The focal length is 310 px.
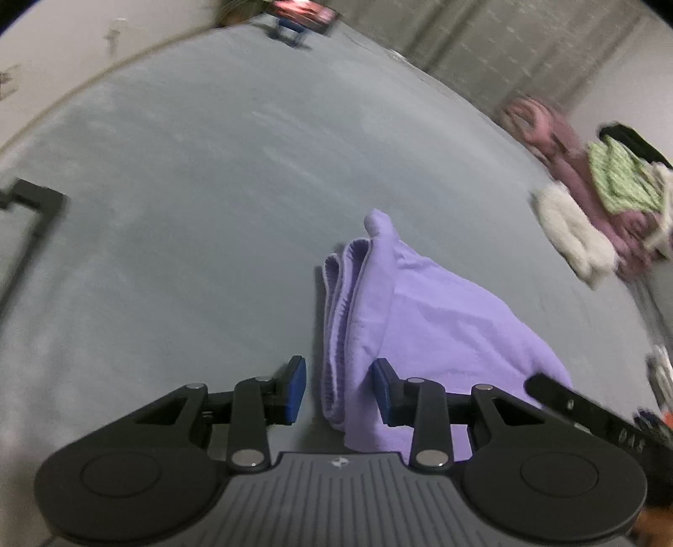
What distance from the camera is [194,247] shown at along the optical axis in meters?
0.16

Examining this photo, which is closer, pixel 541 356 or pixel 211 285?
pixel 211 285

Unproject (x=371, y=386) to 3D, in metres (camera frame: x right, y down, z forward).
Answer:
(0.015, 0.043, 0.137)

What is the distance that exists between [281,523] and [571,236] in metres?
0.76

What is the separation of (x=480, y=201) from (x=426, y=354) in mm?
358

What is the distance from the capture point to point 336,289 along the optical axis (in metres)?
0.17

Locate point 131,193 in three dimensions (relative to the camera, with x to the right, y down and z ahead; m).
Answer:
(-0.123, -0.059, 0.151)

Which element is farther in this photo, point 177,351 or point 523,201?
point 523,201

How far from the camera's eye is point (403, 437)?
0.14m

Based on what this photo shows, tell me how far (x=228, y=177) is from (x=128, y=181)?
0.233ft

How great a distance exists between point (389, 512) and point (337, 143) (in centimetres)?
32.7

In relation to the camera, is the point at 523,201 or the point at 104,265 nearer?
the point at 104,265

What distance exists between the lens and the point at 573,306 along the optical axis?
1.446 feet

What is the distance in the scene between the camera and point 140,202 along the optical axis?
152mm

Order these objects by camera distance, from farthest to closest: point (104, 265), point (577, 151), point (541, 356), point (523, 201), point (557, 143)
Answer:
point (557, 143)
point (577, 151)
point (523, 201)
point (541, 356)
point (104, 265)

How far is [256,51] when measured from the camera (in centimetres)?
37.1

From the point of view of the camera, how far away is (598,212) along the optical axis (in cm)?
101.8

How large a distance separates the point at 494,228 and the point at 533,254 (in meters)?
0.11

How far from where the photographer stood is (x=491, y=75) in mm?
1735

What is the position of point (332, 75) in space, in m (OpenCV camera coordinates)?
(-0.010, -0.381, 0.458)

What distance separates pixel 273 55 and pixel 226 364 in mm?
495

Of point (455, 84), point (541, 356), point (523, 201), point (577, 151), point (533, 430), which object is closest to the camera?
point (533, 430)

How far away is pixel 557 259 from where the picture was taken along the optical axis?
1.719ft
